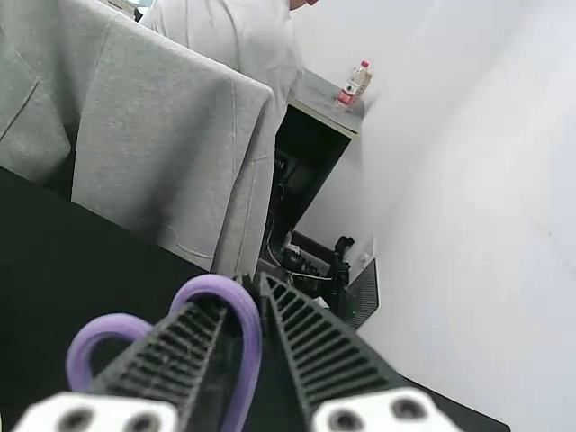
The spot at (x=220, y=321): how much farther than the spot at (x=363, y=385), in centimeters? 2.3 cm
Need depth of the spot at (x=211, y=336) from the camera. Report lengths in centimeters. 10.2 cm
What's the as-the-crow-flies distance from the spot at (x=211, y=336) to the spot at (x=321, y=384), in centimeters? 3.1 cm
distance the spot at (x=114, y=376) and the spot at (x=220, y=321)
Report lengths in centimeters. 3.0 cm
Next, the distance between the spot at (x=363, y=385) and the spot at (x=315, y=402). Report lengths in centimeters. 1.1 cm
